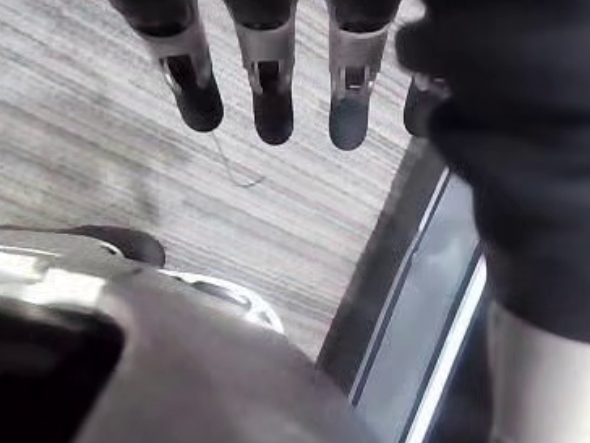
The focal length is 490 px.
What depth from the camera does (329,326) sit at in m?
0.636

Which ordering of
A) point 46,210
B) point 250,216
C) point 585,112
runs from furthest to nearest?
point 250,216, point 46,210, point 585,112

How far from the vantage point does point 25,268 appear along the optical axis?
19.4 cm

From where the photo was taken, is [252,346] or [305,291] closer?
[252,346]

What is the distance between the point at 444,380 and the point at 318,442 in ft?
1.643

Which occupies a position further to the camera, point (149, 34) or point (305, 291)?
point (305, 291)

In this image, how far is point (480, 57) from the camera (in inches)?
2.34

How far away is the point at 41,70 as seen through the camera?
53.7 centimetres

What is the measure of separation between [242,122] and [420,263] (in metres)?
0.268

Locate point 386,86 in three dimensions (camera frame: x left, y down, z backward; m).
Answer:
(-0.124, -0.178, -0.660)

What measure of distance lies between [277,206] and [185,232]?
115 millimetres

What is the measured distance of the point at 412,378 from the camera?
54.1cm

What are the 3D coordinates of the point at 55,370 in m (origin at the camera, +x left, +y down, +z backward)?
(0.059, 0.037, -0.125)

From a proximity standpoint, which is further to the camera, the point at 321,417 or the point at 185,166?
the point at 185,166

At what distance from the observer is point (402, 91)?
0.667 metres

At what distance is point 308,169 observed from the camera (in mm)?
625

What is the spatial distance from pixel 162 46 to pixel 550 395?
0.418 ft

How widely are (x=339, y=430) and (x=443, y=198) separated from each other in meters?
0.489

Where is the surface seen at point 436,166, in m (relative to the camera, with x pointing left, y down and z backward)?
(-0.175, -0.067, -0.597)

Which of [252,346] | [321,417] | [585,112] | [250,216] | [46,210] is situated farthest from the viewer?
[250,216]

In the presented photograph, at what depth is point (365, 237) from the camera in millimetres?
650

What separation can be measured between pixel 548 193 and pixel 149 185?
0.543m

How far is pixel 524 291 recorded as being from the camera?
2.88 inches
